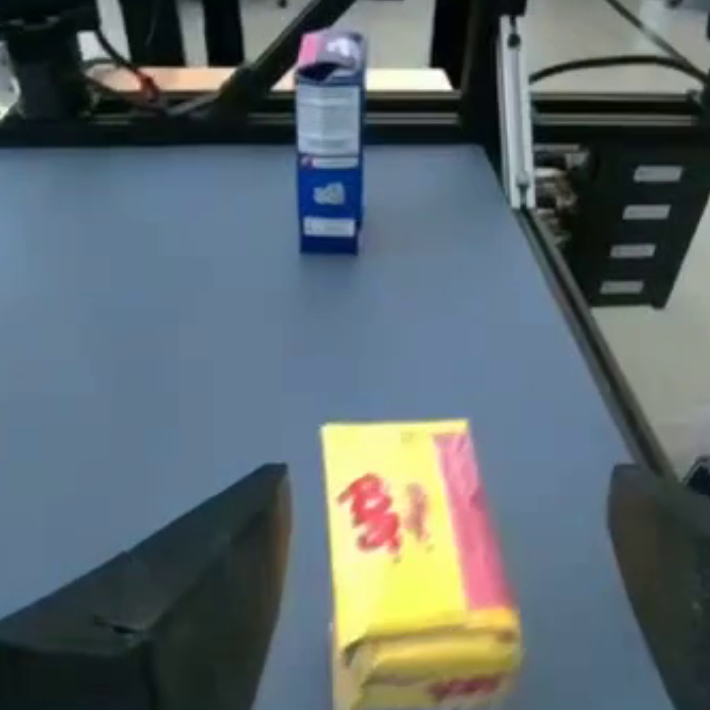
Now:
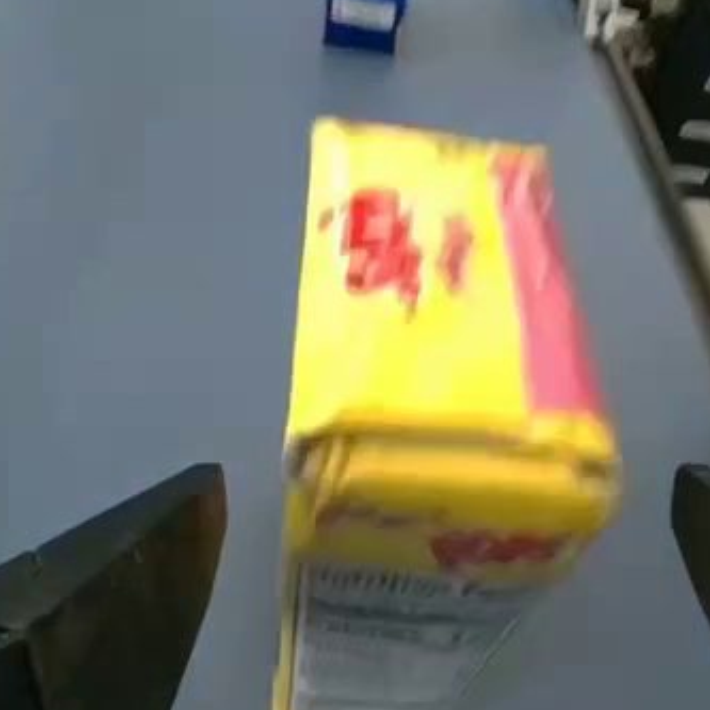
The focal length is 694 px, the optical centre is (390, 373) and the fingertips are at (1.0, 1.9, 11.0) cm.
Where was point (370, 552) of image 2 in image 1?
[395, 700]
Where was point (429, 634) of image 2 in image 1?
out of view
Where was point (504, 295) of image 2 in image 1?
[447, 536]
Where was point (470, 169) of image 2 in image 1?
[420, 447]
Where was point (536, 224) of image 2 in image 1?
[463, 477]
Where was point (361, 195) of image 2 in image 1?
[360, 482]
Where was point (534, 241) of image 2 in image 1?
[463, 491]
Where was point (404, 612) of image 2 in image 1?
out of view
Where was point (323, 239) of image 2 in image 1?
[340, 511]
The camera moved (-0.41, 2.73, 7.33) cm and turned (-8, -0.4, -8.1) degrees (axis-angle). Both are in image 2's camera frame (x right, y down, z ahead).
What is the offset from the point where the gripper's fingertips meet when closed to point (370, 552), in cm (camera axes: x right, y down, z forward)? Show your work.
Match in image 1: (395, 700)
Lens distortion: small, but the parallax is too slight for a reliable depth
Estimated depth ≈ 8.8 cm
Right of the camera = (x - centre x) · depth / focal length = (370 - 390) · 8.8 / 694 = -0.3 cm
Down from the camera = (y - centre y) · depth / focal length = (552 - 373) · 8.8 / 694 = 2.3 cm
Offset = (right, down, depth) - fingertips = (-0.3, 2.3, 8.8) - (1.0, 1.9, 11.0) = (-1.3, 0.4, -2.2) cm
Is that point where the fingertips would close? yes
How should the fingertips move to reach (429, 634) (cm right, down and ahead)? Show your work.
Match in image 1: out of view, so can't triangulate
Estimated depth ≈ 11.0 cm
Right of the camera = (x - centre x) · depth / focal length = (429 - 390) · 11.0 / 694 = 0.6 cm
Down from the camera = (y - centre y) · depth / focal length = (634 - 373) · 11.0 / 694 = 4.1 cm
Offset = (right, down, depth) - fingertips = (0.6, 4.1, 11.0) - (1.0, 1.9, 11.0) = (-0.4, 2.2, 0.0) cm
Is that point where the fingertips would close? no
